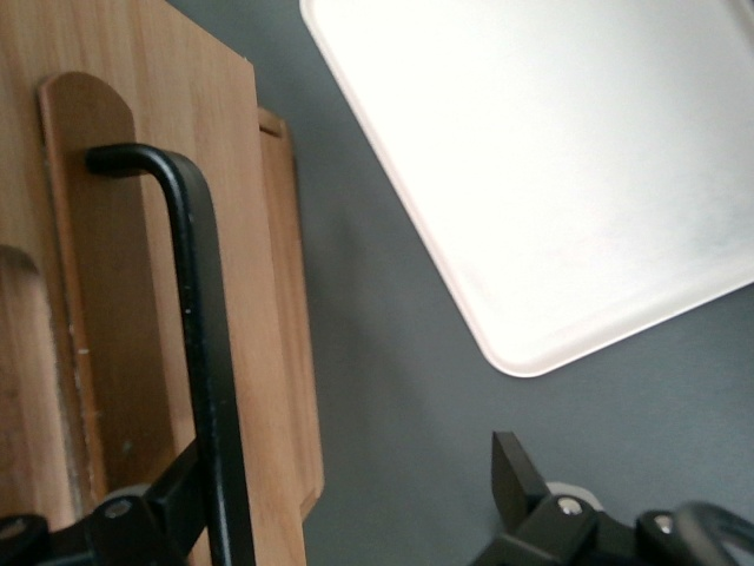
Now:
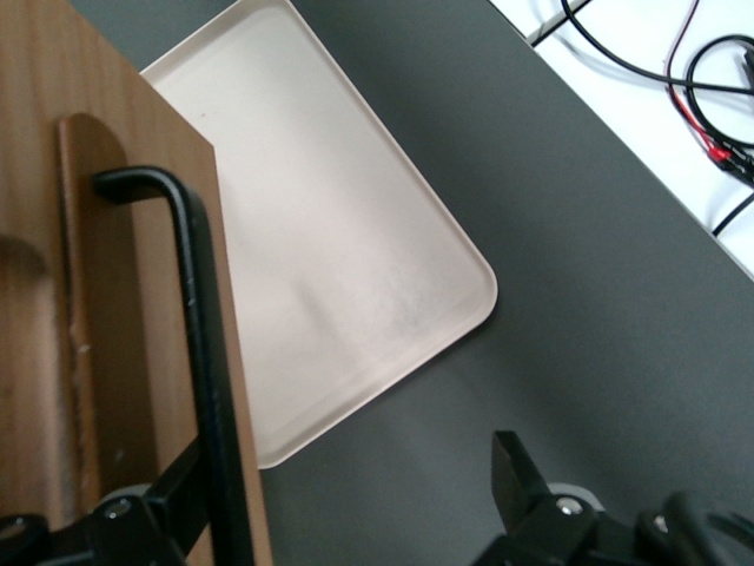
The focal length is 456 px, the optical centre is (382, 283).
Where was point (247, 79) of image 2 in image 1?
out of view
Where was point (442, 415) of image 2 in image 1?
[736, 348]
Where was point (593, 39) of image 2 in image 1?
out of view
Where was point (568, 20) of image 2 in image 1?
out of view
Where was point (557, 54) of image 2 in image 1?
out of view
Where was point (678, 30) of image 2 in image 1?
out of view
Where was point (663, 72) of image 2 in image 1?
out of view
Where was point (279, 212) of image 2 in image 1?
[564, 95]
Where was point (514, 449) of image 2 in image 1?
on the gripper
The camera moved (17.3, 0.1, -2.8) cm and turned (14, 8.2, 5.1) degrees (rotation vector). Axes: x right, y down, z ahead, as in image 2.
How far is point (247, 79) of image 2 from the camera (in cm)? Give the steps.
Same point in image 1: out of view, so can't triangulate
Depth by eye ≈ 44.1 cm
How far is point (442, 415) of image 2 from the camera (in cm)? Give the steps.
Same point in image 1: (736, 348)
Lens distortion: small
Without the rotation = (736, 348) rotated by (-14, -8.2, -5.1) degrees = (666, 427)
Disparity in x = 666 - 442 = 224 px
Pixels from centre = 666 - 382 = 284 px
Depth = (focal length · move right - pixels from centre · move ahead) / disparity = (456 · 17.3 - 284 · (-2.8)) / 224 = (7888.8 - (-795.2)) / 224 = 8684 / 224 = 38.8 cm
